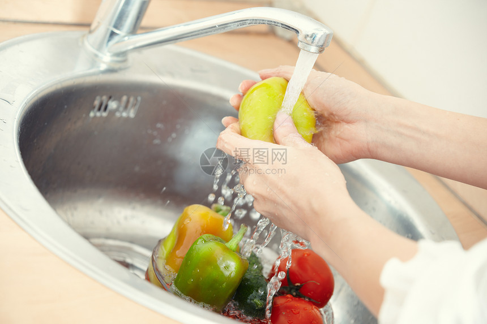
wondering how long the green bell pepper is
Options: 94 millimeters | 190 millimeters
94 millimeters
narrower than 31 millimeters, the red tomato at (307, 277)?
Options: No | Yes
No
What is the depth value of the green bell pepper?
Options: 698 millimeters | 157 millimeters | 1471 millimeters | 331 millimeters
698 millimeters
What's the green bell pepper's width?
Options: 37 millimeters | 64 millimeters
64 millimeters
